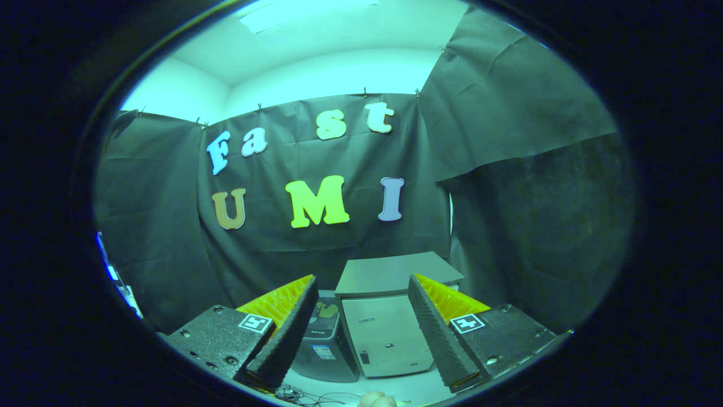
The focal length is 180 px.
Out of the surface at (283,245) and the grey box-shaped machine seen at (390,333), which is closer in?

The grey box-shaped machine seen at (390,333).

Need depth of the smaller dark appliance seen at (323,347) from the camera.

45 cm.

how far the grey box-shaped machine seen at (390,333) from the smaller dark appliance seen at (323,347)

25 cm.

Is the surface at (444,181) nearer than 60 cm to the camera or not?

No.

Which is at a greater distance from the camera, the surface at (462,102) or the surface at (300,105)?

The surface at (300,105).

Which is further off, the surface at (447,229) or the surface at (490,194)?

The surface at (447,229).

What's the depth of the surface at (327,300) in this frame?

73 cm.

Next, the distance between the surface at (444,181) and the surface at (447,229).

32 cm.

